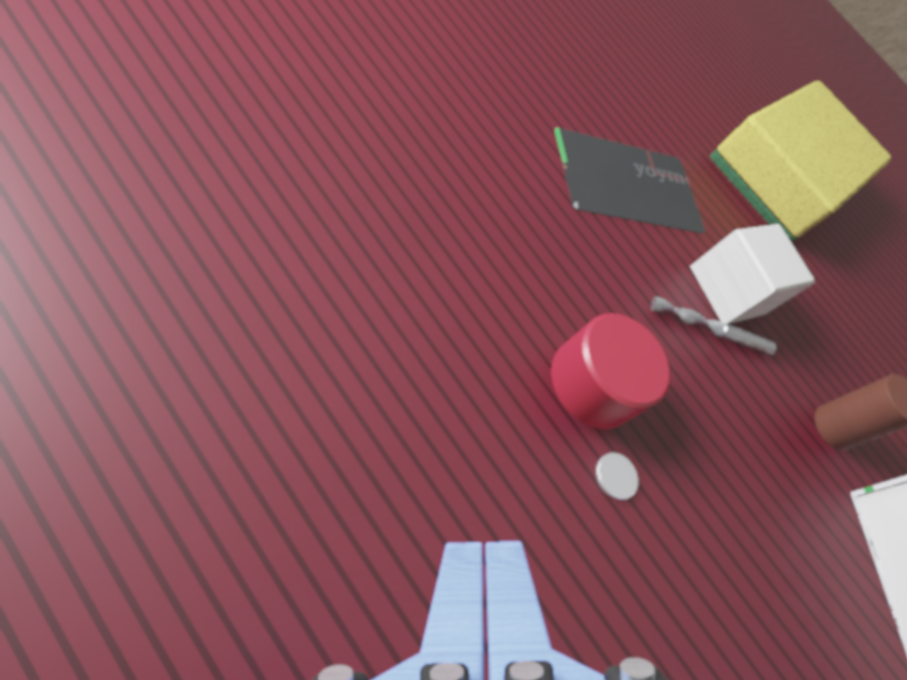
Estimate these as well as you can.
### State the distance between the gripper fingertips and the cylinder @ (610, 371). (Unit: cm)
roughly 12.1 centimetres

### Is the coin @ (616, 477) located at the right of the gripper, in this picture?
yes

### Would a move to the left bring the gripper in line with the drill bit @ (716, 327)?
no

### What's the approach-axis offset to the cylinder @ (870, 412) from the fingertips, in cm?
roughly 15.5 centimetres

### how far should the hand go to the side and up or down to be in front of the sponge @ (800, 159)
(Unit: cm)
18.2 centimetres to the right, 13.6 centimetres up

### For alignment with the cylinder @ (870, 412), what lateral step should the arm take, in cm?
17.7 centimetres to the right

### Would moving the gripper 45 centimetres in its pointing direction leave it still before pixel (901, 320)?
no

